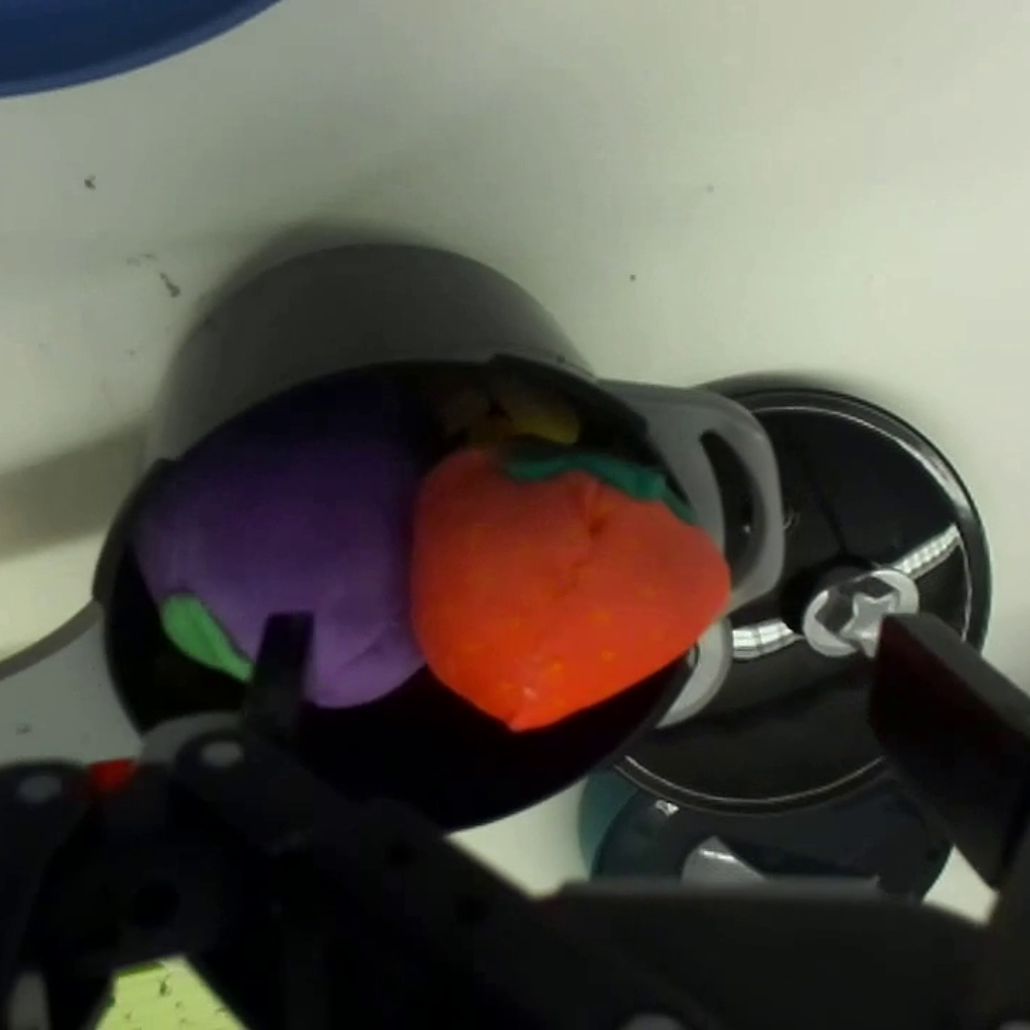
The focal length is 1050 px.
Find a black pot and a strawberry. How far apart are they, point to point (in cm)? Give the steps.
Black pot: pixel (375, 308), depth ~ 19.2 cm
Strawberry: pixel (562, 595), depth ~ 17.1 cm
Gap across the image ~ 6.0 cm
Depth gap = 19.2 - 17.1 = 2.1 cm
Distance = sqrt(gap across the image**2 + depth gap**2) = sqrt(6.0**2 + 2.1**2) = 6.4 cm
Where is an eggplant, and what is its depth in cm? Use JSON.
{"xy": [289, 537], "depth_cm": 19.0}
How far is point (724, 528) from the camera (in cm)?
20.9
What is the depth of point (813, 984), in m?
0.085
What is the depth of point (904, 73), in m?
0.242
